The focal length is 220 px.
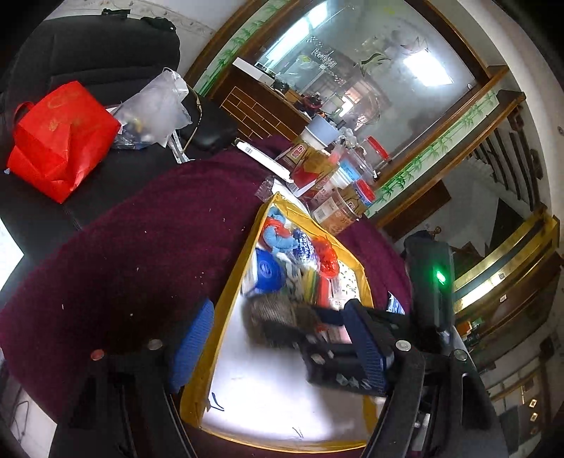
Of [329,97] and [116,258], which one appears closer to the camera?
[116,258]

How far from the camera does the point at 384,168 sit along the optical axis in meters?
1.27

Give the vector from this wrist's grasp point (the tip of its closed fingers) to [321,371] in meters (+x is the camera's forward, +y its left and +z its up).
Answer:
(-0.015, -0.027, -0.045)

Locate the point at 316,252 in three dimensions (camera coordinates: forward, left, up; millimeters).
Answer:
(331, -58, -15)

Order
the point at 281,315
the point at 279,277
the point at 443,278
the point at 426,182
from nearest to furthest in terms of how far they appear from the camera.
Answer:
the point at 443,278 → the point at 281,315 → the point at 279,277 → the point at 426,182

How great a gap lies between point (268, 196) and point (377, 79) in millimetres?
1320

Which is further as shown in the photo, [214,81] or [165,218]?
[214,81]

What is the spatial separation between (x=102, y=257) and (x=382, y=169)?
4.943ft

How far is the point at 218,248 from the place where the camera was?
0.764ft

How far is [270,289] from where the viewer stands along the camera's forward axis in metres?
0.22

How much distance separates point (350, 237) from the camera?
0.57m

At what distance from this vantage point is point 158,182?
0.22 metres

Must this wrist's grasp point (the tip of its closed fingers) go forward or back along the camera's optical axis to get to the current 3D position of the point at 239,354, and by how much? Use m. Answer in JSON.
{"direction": "forward", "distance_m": 0.043}

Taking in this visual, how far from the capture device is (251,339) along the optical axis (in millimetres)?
192

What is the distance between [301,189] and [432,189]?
5.05m

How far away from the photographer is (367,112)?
1.14 m

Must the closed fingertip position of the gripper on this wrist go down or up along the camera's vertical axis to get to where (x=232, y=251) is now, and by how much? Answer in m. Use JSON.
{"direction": "up", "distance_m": 0.025}

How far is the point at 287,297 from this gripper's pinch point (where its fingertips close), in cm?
7.5

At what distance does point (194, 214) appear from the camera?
0.768 feet

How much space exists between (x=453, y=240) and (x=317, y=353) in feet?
19.23

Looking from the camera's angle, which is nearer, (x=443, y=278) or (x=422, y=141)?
(x=443, y=278)

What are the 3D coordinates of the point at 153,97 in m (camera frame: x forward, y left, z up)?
(0.533, 0.434, 0.507)

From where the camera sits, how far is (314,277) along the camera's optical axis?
11.51 inches

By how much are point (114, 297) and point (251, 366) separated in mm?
131

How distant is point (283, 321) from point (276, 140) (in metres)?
0.53

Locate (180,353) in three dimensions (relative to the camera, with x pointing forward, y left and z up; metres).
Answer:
(0.072, 0.039, -0.044)

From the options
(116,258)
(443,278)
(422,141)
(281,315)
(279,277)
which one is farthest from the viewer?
(422,141)
